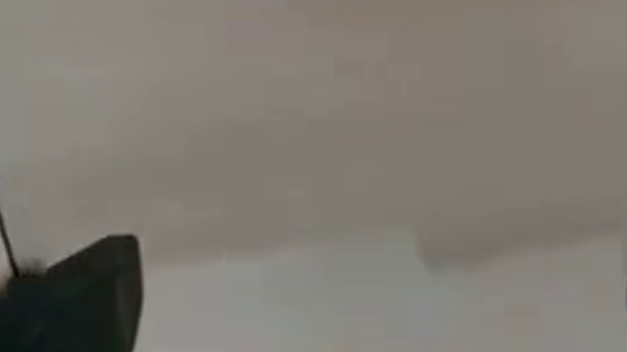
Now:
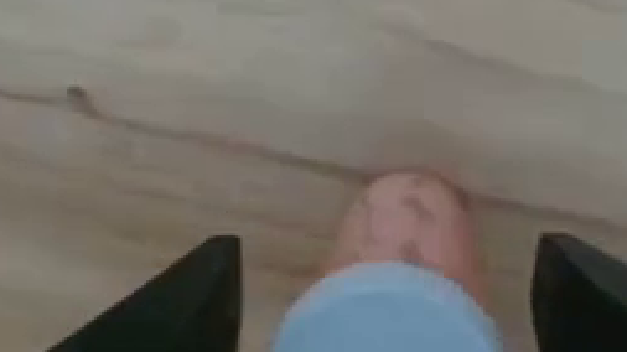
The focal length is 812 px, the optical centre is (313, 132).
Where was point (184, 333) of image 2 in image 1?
on the gripper
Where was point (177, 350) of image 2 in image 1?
on the gripper
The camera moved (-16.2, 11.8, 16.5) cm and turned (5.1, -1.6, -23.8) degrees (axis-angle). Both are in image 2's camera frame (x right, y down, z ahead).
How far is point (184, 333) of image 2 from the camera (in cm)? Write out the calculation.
Match in image 1: it moves with the camera, so can't triangulate
Depth ~ 7.7 cm
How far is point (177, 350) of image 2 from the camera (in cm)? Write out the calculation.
Match in image 1: it moves with the camera, so can't triangulate
Depth ~ 7.4 cm
